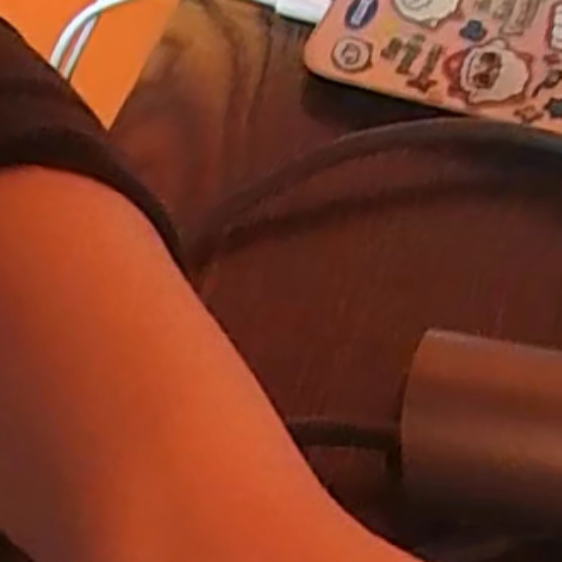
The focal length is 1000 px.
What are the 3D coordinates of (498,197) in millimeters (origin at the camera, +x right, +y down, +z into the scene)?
(61, -24, 279)

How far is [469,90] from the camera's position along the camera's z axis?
0.914 feet

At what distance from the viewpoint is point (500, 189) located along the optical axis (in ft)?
0.908

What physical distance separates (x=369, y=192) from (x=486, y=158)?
0.112ft

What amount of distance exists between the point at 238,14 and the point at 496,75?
87 mm

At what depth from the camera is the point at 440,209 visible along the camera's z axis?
0.933 ft

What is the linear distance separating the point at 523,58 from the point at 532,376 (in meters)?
0.132

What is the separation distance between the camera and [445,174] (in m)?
0.278

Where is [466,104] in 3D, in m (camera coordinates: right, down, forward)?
(0.052, -0.049, 0.276)

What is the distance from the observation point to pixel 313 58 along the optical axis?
11.41 inches

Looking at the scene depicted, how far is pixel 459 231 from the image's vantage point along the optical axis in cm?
28.6

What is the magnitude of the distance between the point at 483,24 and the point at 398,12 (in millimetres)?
26

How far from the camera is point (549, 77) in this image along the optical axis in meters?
0.280

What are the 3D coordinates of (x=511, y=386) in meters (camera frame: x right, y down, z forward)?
(0.044, 0.020, 0.185)

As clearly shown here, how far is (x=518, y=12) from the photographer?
0.968 feet

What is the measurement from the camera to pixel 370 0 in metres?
0.301
